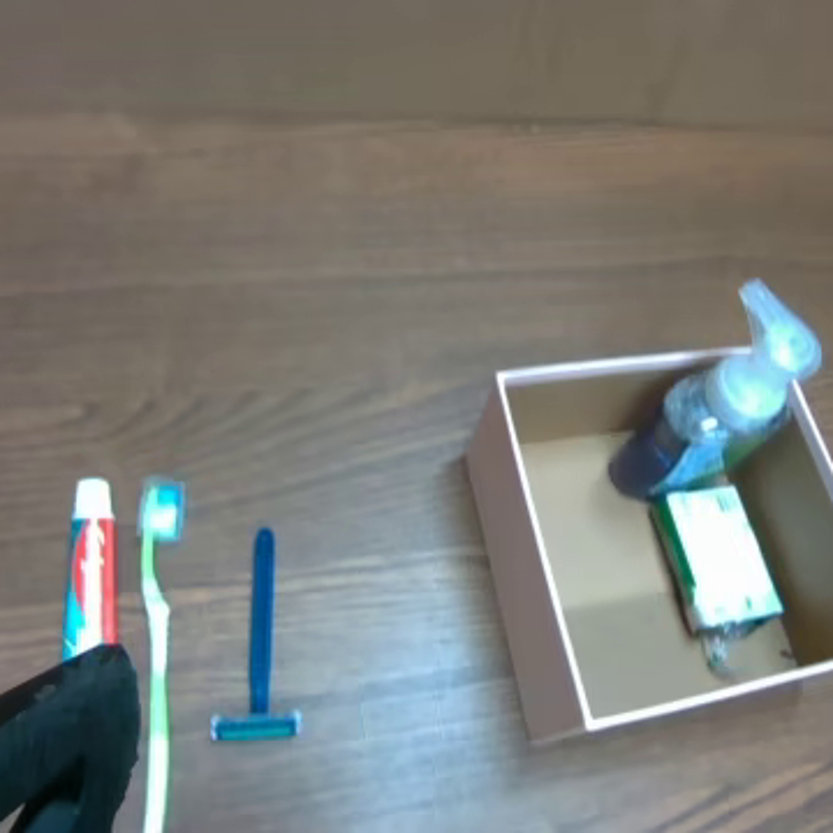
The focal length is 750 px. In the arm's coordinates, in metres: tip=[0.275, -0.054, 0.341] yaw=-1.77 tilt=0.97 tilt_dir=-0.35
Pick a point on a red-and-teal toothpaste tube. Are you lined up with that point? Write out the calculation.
Red-and-teal toothpaste tube: pixel (93, 524)
Where the gripper would land, going straight down: (355, 789)
Offset right in the image ≈ -0.156 m
Offset up in the image ≈ 0.127 m
Image right, in the arm's axes = (cos(yaw), sin(yaw)) = (cos(-1.77), sin(-1.77)) = (-0.198, -0.980)
Image up, in the arm's axes = (-sin(yaw), cos(yaw)) = (0.980, -0.198)
Move = offset right × image right + offset up × image up = -0.156 × (-0.198, -0.980) + 0.127 × (0.980, -0.198) = (0.155, 0.128) m
Goal = tip + move = (0.275, -0.054) + (0.155, 0.128) = (0.430, 0.074) m
Length of the move = √(0.155² + 0.128²) = 0.201 m
Lined up (within 0.02 m)? 0.201 ≥ 0.02, so no
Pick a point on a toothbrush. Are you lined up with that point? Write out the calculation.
Toothbrush: pixel (165, 489)
Where the gripper would land, going straight down: (355, 789)
Offset right in the image ≈ -0.126 m
Offset up in the image ≈ 0.155 m
Image right, in the arm's axes = (cos(yaw), sin(yaw)) = (cos(-1.77), sin(-1.77)) = (-0.198, -0.980)
Image up, in the arm's axes = (-sin(yaw), cos(yaw)) = (0.980, -0.198)
Move = offset right × image right + offset up × image up = -0.126 × (-0.198, -0.980) + 0.155 × (0.980, -0.198) = (0.177, 0.093) m
Goal = tip + move = (0.275, -0.054) + (0.177, 0.093) = (0.452, 0.039) m
Length of the move = √(0.177² + 0.093²) = 0.200 m
Lined up (within 0.02 m)? 0.200 ≥ 0.02, so no
